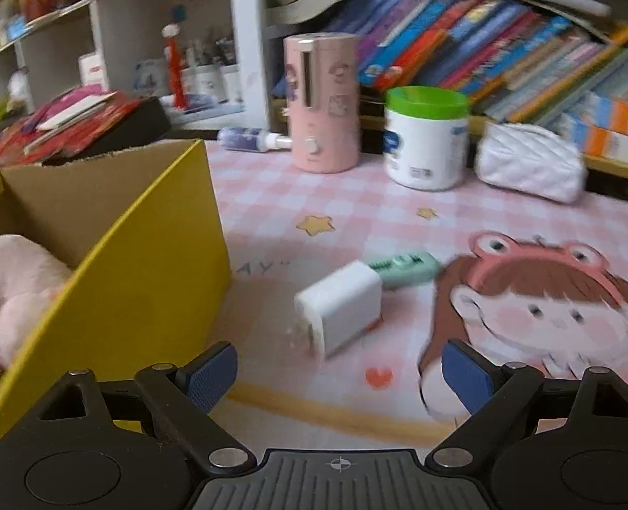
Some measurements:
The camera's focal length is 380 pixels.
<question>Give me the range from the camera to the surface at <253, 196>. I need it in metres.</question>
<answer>0.413</answer>
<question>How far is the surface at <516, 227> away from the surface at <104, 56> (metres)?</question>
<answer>0.812</answer>
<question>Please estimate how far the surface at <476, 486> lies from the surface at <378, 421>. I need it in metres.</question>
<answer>0.160</answer>
